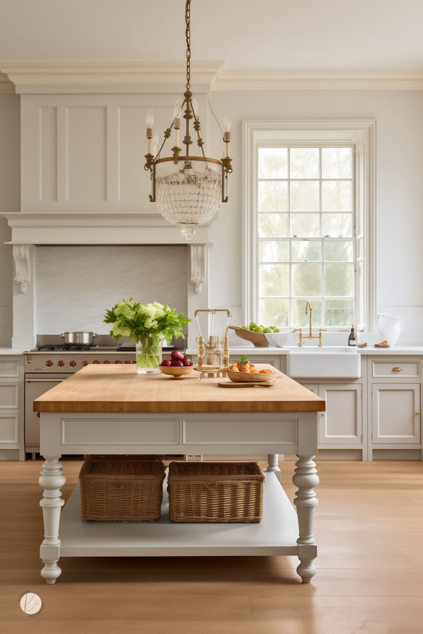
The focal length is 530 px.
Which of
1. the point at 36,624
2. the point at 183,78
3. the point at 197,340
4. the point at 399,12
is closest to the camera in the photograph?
the point at 36,624

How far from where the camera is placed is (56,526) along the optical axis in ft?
7.73

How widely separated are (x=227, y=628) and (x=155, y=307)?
1763 mm

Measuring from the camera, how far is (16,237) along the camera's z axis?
4.64 m

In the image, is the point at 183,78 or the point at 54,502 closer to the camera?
the point at 54,502

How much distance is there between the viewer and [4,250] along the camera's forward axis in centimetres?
500

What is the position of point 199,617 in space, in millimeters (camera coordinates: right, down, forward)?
(-46, 1201, 2109)

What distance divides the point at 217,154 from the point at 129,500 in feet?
11.1

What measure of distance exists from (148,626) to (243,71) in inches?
177

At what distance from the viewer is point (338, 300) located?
17.0ft

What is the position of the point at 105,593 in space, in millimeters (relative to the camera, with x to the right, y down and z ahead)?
(-460, 1202, 2291)

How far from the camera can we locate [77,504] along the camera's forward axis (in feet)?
9.61

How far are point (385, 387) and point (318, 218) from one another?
182 centimetres

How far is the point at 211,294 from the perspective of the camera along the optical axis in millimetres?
5023

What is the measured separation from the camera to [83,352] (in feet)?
14.6

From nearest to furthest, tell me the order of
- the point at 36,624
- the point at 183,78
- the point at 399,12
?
the point at 36,624, the point at 399,12, the point at 183,78

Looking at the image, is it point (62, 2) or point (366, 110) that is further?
point (366, 110)

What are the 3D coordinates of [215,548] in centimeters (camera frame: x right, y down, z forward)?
(2, 105, 238)

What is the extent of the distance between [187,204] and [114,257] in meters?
2.54

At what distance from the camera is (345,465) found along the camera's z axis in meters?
4.31

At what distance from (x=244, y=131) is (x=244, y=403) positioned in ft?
11.2

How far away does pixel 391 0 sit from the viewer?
12.4 ft

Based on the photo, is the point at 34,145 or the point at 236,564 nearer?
the point at 236,564
